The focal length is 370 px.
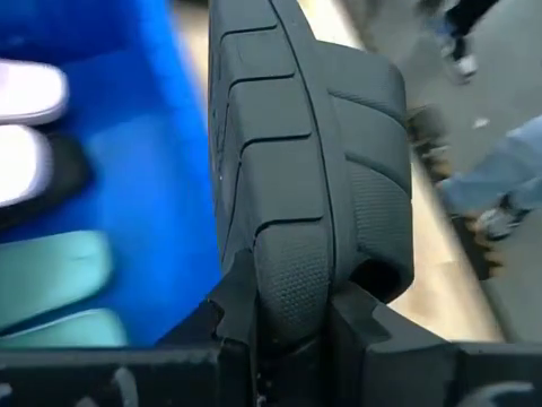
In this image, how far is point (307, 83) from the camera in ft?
0.32

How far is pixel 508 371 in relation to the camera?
0.04m

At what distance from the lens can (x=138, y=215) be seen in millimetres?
458

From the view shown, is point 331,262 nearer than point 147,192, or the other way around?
point 331,262

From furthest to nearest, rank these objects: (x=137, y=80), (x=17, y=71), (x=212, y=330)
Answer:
1. (x=137, y=80)
2. (x=17, y=71)
3. (x=212, y=330)

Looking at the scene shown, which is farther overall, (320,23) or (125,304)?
(320,23)

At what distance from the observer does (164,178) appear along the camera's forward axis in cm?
47.6

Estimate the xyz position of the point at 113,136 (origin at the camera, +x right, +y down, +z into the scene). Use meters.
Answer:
(-0.213, -0.091, 0.480)

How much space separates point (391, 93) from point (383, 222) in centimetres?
3.9

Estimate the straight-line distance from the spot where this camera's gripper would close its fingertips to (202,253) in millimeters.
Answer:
363

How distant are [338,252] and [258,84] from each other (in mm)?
49

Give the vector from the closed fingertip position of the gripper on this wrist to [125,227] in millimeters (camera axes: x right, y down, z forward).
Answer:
(-187, 11, 342)

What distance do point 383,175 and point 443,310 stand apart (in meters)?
0.47

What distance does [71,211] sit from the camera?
444mm

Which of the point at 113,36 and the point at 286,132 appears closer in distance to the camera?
the point at 286,132

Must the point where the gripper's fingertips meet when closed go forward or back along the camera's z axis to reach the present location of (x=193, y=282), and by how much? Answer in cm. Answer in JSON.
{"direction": "forward", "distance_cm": 33.8}

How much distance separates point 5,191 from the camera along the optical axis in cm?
34.5

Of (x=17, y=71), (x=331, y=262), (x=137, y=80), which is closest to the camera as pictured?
(x=331, y=262)

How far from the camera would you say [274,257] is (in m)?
0.08

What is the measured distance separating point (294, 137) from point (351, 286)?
0.123ft

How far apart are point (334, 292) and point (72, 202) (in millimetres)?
452

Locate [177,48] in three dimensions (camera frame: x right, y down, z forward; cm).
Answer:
(-8.2, -13.6, 31.4)

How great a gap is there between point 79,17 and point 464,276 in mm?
610

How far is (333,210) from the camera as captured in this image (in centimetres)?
8.3

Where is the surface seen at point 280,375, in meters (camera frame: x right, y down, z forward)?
(0.002, 0.039, 0.083)

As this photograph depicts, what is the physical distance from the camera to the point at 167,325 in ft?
1.41

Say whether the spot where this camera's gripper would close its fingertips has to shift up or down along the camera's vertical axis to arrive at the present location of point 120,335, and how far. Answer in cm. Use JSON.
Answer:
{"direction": "down", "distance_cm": 12.5}
